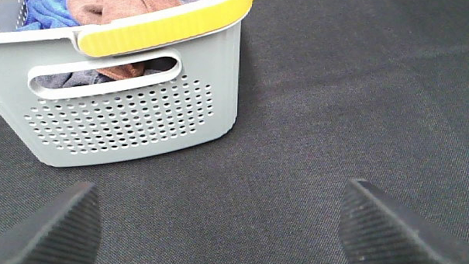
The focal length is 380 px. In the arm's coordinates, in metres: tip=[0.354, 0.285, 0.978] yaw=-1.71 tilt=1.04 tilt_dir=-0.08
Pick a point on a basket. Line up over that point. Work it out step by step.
Basket: pixel (128, 117)
Going straight down, the gripper lands: below the image
Offset right in the image: about -0.094 m
Offset up in the image: about 0.162 m
Image right, in the arm's axes = (cos(yaw), sin(yaw)) = (cos(-1.71), sin(-1.71)) = (-0.139, -0.990)
Image up, in the arm's axes = (-sin(yaw), cos(yaw)) = (0.990, -0.139)
Move = offset right * image right + offset up * image up = -0.094 * (-0.139, -0.990) + 0.162 * (0.990, -0.139) = (0.173, 0.071) m
Target = tip + move = (0.354, 0.285) + (0.173, 0.071) = (0.527, 0.356) m
Length of the move = sqrt(0.173^2 + 0.071^2) = 0.187 m
Lined up before moving (within 0.02 m)? 0.187 >= 0.02, so no
